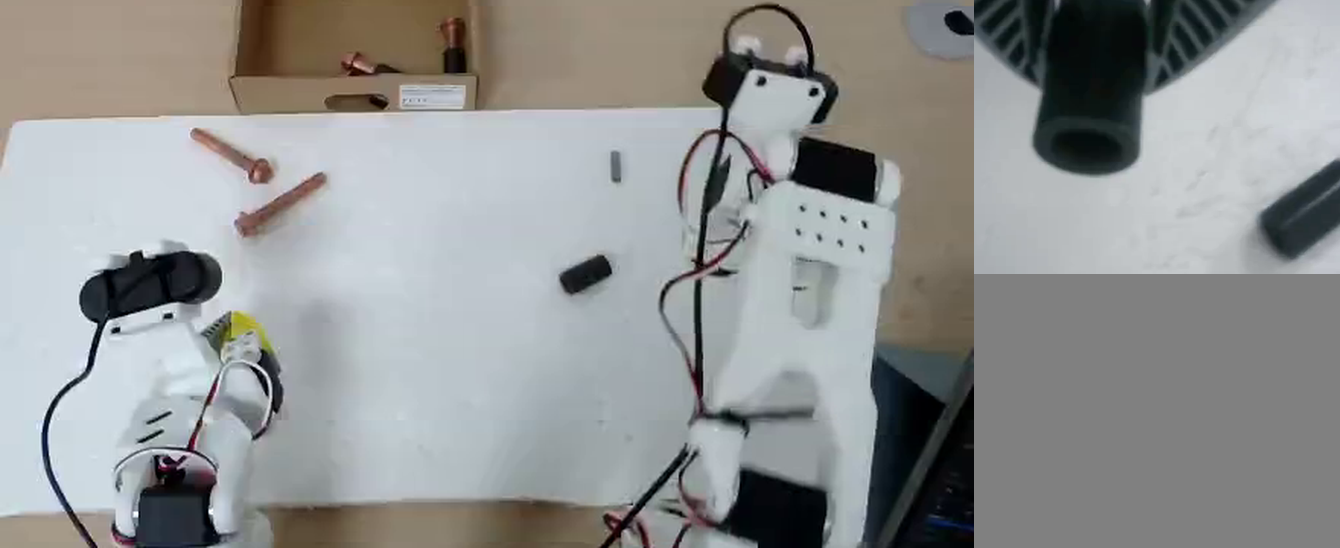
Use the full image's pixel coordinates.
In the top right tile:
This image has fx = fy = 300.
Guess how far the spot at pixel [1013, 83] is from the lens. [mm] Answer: about 214 mm
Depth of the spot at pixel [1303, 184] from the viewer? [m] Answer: about 0.211 m
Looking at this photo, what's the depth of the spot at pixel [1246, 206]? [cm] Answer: about 22.5 cm
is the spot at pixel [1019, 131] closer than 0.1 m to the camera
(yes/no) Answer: no
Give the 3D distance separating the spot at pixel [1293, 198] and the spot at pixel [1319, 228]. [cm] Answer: about 2.5 cm
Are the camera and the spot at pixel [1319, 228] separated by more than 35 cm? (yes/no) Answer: no
